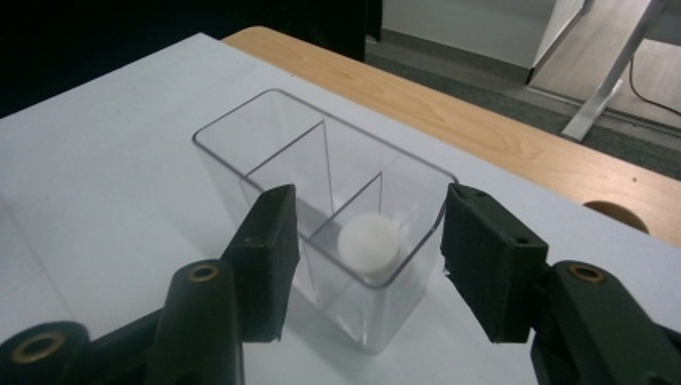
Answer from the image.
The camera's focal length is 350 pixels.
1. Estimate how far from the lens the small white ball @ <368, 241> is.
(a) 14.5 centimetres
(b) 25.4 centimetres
a
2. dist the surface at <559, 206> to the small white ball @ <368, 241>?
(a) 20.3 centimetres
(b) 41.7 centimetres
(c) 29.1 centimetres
a
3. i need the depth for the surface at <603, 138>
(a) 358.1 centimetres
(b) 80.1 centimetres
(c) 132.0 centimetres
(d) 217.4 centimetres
c
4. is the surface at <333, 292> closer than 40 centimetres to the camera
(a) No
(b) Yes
b
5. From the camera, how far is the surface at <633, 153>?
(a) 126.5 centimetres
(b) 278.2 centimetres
a
